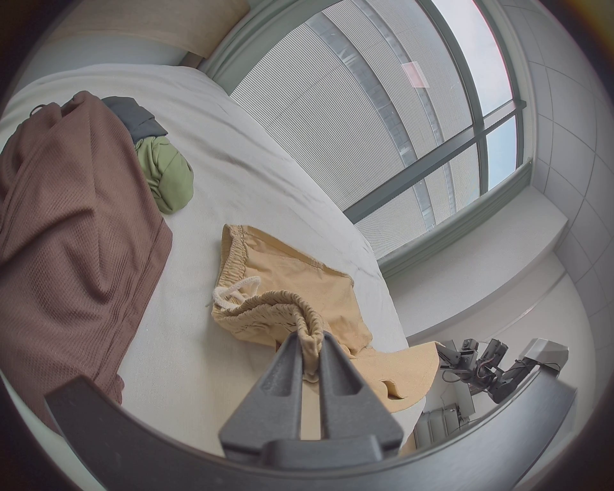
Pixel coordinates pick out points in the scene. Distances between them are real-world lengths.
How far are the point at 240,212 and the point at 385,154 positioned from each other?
1.33 m

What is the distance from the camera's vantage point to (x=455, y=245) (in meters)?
1.59

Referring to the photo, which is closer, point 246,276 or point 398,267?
point 246,276

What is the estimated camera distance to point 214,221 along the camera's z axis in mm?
263

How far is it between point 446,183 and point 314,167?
1.33 m

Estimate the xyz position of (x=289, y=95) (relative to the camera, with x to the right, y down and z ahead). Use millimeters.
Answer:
(-110, -963, 830)

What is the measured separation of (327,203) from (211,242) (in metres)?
0.89

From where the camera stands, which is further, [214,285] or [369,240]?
[369,240]

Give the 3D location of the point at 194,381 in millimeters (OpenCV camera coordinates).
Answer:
(-118, 144, 122)

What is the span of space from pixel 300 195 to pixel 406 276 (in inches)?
72.03

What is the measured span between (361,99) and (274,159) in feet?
2.74

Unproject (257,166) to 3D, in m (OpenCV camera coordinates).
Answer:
(-0.156, -0.256, 0.488)

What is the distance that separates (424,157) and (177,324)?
69.88 inches

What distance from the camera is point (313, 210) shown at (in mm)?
710

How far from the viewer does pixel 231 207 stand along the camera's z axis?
0.31 m

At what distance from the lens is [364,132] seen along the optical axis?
3.410 feet

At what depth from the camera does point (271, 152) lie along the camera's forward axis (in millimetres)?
687

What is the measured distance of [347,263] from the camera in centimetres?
70.2

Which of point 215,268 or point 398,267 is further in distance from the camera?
point 398,267

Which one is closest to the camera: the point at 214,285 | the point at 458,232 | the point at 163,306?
the point at 163,306

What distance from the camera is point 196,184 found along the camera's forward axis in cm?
25.9

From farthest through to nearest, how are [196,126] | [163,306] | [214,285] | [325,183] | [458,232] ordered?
[458,232], [325,183], [196,126], [214,285], [163,306]

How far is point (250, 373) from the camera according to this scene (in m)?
0.17
